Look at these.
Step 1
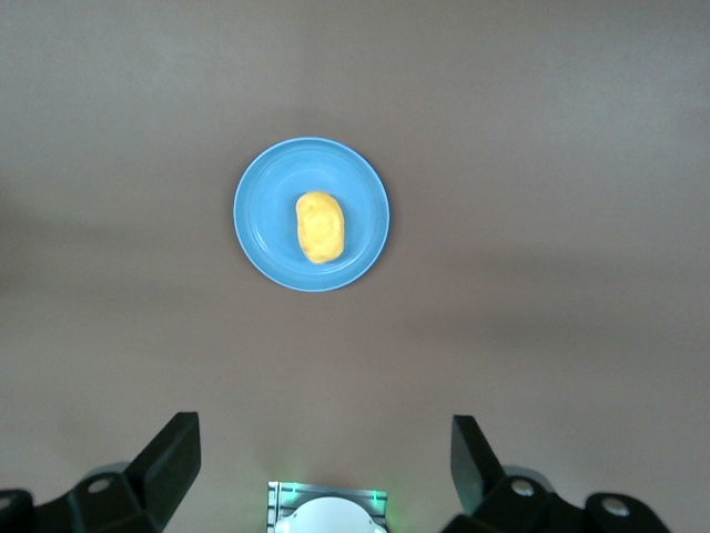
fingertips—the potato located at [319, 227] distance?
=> 15.0 in
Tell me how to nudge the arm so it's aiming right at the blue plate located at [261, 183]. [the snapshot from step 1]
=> left by 4.3 in, then up by 4.8 in
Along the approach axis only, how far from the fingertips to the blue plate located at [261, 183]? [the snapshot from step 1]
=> 16.0 in
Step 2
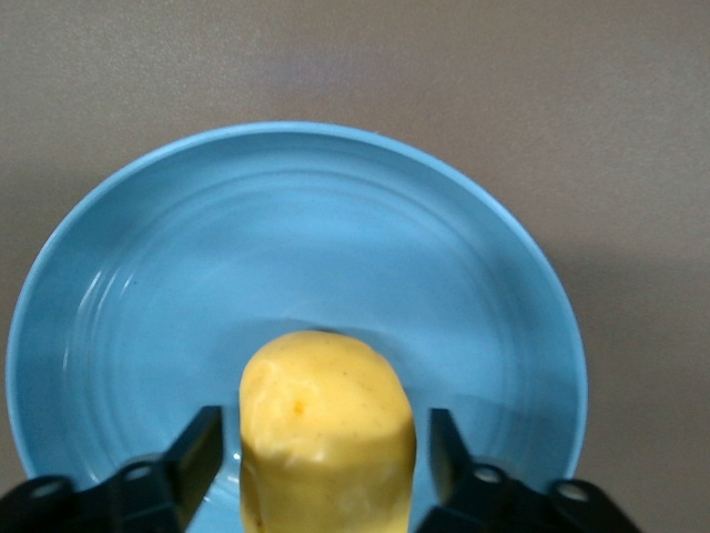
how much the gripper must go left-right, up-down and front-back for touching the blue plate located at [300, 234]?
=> left by 0.4 in, then up by 2.9 in, then back by 0.1 in
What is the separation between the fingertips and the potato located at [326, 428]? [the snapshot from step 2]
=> 1.5 in
